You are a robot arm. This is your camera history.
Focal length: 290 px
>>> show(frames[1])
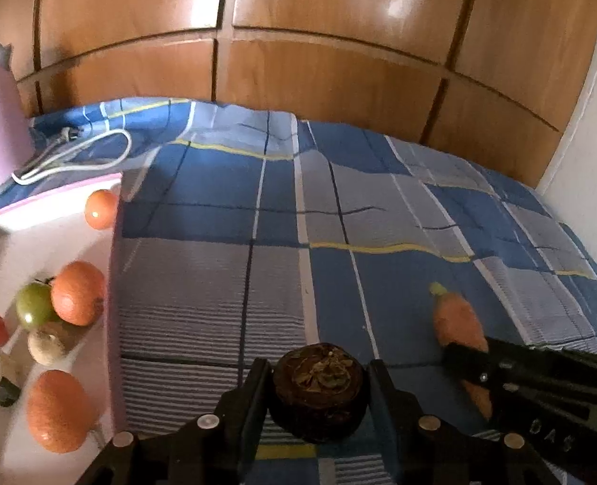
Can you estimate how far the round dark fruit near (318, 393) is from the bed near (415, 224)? ~23.0 centimetres.
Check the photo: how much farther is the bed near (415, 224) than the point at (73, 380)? ~18.7 centimetres.
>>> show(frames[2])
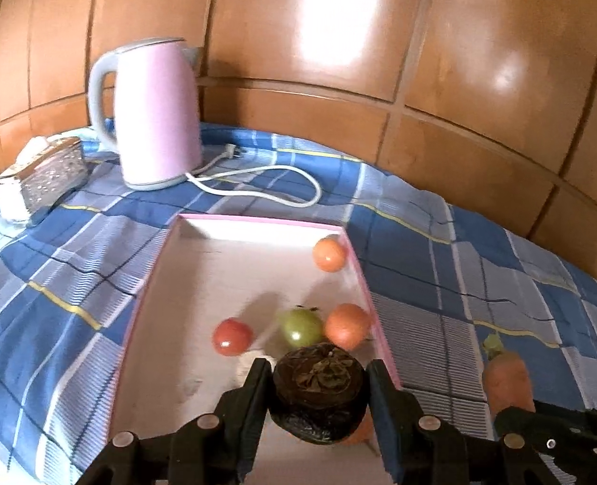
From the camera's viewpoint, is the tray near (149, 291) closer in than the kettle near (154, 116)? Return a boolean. True
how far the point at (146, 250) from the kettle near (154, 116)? ~21.0 centimetres.
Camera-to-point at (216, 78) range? ~50.9 centimetres.
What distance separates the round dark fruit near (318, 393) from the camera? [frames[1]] ~9.4 centimetres.
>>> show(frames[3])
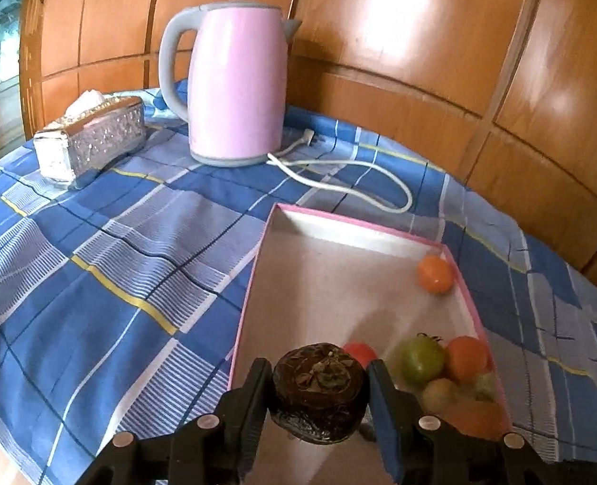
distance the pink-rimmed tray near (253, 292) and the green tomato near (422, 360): ~12.4 centimetres.
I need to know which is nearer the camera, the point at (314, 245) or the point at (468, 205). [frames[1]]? The point at (314, 245).
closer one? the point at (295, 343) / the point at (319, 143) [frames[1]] The point at (295, 343).
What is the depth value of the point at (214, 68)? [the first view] ~40.6 centimetres.
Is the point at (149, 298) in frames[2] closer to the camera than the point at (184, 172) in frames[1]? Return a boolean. True
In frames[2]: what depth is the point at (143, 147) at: ~38.2 centimetres.
